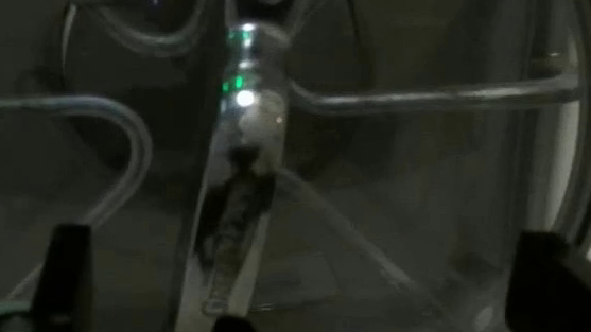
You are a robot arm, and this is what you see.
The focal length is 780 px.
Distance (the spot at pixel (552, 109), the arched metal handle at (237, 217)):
13.9 centimetres.
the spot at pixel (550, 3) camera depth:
25.3 centimetres.
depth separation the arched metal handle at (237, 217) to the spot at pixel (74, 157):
7.4 centimetres.
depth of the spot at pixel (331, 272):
28.1 centimetres.
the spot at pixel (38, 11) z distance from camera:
23.5 centimetres.
